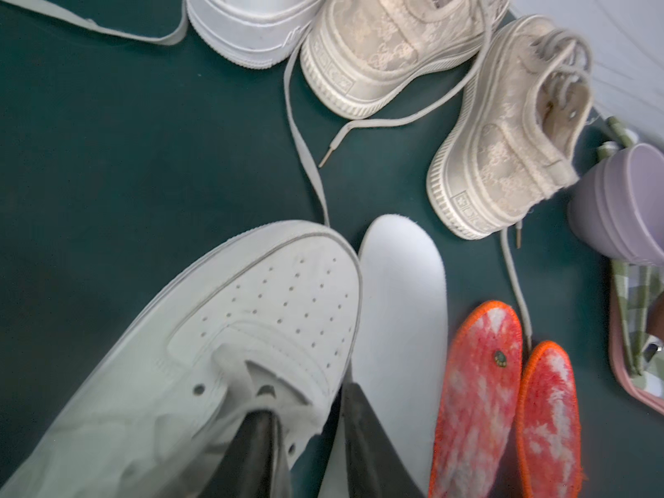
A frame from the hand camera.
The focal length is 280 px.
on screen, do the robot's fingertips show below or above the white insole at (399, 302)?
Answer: below
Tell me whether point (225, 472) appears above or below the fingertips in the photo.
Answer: below
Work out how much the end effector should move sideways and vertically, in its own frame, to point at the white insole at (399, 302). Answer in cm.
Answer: right: 6.2 cm, down: 3.5 cm
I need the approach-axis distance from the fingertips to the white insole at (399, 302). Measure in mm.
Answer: approx. 100 mm
